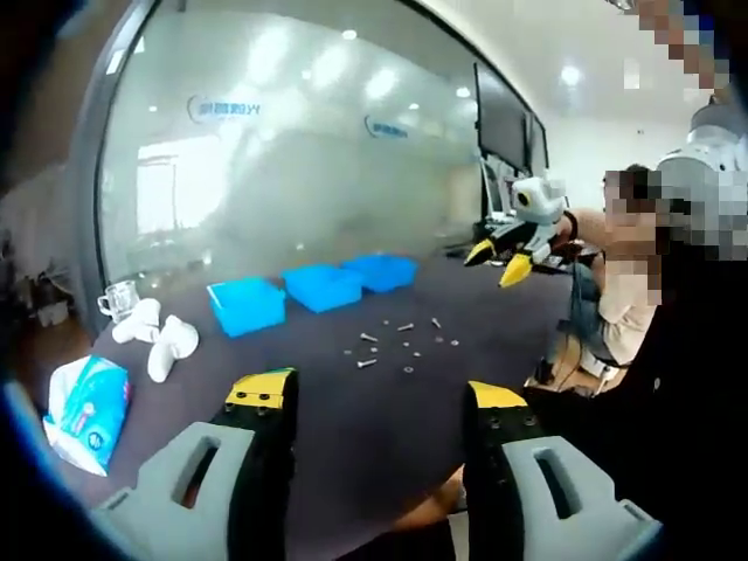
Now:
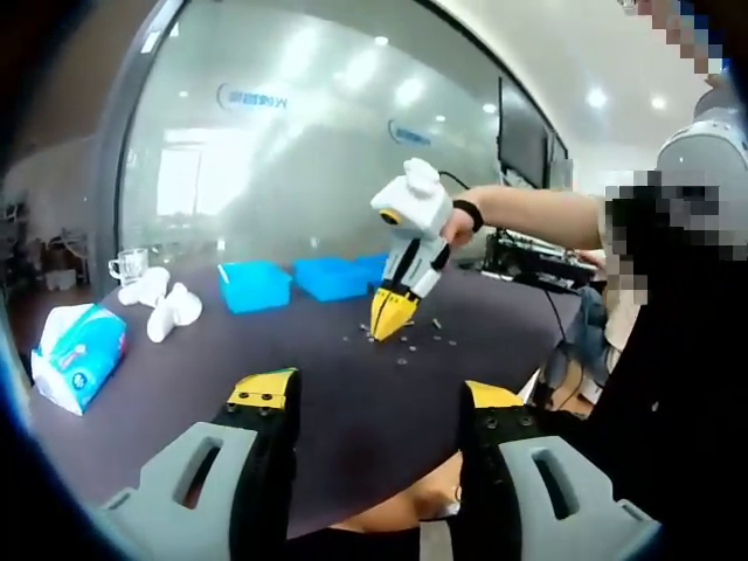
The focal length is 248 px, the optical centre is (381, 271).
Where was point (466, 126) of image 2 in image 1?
[442, 114]
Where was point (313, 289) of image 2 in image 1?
[307, 301]
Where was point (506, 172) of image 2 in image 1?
[487, 157]
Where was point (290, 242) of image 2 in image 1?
[276, 251]
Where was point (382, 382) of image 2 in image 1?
[391, 395]
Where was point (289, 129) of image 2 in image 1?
[263, 135]
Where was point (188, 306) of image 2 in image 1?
[185, 338]
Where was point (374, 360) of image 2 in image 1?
[379, 370]
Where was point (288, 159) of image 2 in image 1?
[265, 166]
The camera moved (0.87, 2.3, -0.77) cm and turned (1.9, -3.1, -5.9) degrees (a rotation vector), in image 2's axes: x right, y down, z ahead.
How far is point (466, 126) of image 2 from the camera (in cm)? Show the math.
In image 1: (442, 114)
Lens distortion: too large to triangulate
Depth ~ 113.7 cm
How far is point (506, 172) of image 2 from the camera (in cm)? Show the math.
In image 1: (487, 157)
Lens distortion: too large to triangulate
Depth ~ 88.9 cm
